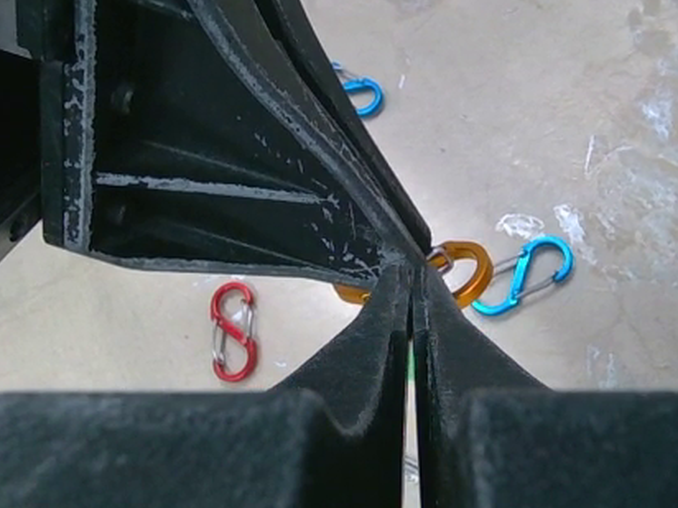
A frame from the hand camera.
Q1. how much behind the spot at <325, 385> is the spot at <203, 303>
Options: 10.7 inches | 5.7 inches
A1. 10.7 inches

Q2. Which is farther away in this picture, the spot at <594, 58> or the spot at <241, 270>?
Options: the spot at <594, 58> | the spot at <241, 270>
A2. the spot at <594, 58>

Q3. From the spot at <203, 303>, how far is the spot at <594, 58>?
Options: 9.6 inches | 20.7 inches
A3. 9.6 inches

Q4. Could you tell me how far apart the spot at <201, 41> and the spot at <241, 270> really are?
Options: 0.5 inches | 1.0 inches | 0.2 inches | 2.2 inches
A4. 2.2 inches

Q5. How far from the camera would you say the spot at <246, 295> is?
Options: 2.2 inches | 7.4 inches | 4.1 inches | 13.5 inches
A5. 13.5 inches

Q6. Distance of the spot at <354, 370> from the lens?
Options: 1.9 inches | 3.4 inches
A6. 3.4 inches

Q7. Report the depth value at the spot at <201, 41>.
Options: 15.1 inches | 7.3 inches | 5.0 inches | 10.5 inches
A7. 5.0 inches

